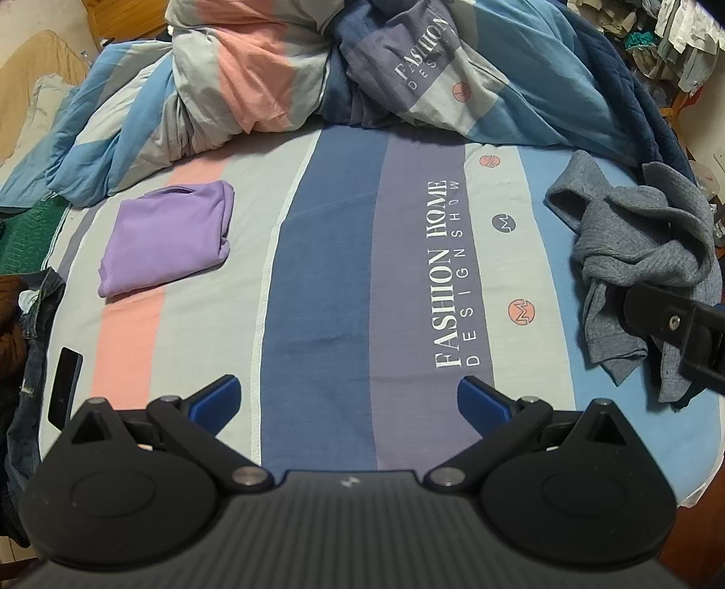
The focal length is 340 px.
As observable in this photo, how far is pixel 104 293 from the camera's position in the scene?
47.2 cm

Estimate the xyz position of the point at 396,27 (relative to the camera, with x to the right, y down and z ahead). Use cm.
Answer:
(7.9, -46.0, 43.6)

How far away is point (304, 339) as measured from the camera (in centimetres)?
42.1

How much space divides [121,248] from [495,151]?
27.23 inches

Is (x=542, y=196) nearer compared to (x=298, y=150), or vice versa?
(x=542, y=196)

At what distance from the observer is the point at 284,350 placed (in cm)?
41.8

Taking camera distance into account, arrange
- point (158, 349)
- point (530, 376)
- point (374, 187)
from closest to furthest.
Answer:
point (530, 376) → point (158, 349) → point (374, 187)

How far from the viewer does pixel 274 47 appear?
45.6 cm

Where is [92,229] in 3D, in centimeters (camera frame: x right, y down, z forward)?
(-59.4, -15.1, 59.3)

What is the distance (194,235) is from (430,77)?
473mm

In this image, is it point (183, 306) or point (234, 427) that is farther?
point (183, 306)

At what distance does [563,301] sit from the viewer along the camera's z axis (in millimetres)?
391

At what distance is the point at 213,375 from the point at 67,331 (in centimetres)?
39.1

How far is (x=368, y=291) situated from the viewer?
439 millimetres

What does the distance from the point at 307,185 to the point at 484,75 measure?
36.2 centimetres

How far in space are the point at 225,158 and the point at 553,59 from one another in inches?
25.29

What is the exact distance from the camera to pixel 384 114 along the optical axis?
1.875 feet

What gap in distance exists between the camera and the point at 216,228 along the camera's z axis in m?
0.49

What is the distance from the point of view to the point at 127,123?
0.52 metres

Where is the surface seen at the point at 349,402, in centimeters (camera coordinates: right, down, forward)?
(-0.1, 12.6, 38.0)

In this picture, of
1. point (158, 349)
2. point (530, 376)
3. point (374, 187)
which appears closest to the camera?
point (530, 376)

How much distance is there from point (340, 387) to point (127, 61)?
81.5 cm

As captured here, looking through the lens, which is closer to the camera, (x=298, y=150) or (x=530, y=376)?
(x=530, y=376)
